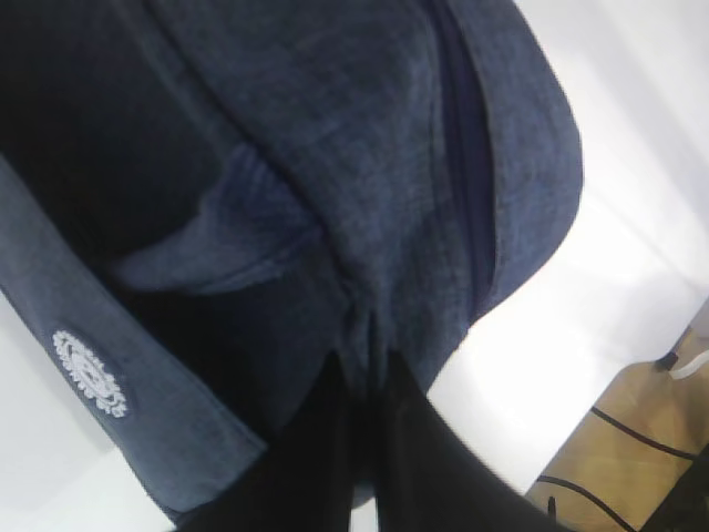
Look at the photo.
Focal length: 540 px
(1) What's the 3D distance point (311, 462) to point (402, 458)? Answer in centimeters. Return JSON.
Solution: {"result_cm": 1.3}
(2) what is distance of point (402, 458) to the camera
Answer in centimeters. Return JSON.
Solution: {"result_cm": 7.8}
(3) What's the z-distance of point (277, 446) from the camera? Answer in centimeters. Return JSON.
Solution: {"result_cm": 8.1}
